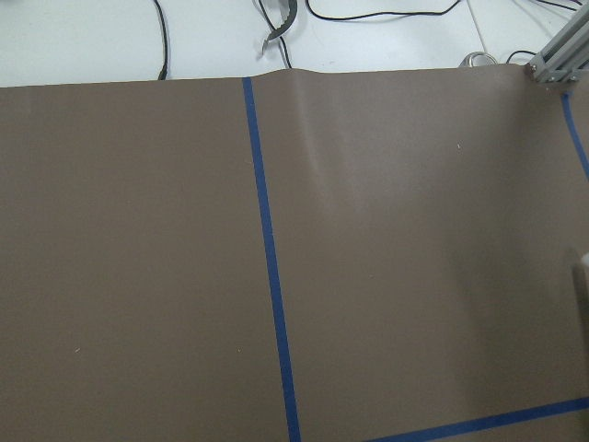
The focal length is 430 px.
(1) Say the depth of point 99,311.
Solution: 395 millimeters.
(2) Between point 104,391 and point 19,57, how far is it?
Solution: 478 millimeters.
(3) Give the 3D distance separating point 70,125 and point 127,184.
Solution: 92 millimeters.
